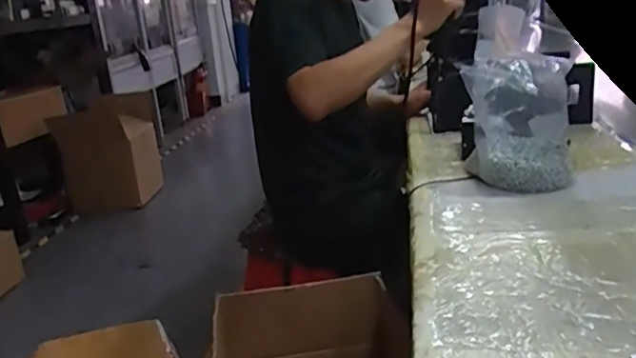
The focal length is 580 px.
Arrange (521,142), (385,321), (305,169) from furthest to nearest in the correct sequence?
1. (305,169)
2. (385,321)
3. (521,142)

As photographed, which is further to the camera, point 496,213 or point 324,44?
point 324,44

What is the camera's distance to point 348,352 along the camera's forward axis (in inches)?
49.88

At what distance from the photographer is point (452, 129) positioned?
50.05 inches

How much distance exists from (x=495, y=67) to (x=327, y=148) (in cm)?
61.6

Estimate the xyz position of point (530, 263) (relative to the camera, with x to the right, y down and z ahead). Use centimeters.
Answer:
(26.2, 10.4, 71.8)

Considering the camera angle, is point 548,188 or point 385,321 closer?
point 548,188

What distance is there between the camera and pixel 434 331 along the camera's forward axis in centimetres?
59.7

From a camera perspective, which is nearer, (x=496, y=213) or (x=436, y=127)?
(x=496, y=213)

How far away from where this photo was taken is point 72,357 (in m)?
1.156

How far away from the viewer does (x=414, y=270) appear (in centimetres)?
72.1

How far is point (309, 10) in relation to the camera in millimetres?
1250

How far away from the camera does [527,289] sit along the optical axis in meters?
0.663

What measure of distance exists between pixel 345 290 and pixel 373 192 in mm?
313

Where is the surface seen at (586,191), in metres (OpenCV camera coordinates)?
(0.416, 0.020, 0.905)

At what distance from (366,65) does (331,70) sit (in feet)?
0.212

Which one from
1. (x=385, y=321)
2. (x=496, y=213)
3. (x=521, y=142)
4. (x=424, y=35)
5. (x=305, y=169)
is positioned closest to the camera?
(x=496, y=213)

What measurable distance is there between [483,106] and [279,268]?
0.776 m

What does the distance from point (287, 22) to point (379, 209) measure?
1.683ft

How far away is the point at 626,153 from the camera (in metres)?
1.046

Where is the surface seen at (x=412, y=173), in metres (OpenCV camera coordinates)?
(0.169, -0.009, 1.043)

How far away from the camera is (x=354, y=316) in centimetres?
125.3

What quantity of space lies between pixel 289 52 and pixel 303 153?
24.7cm
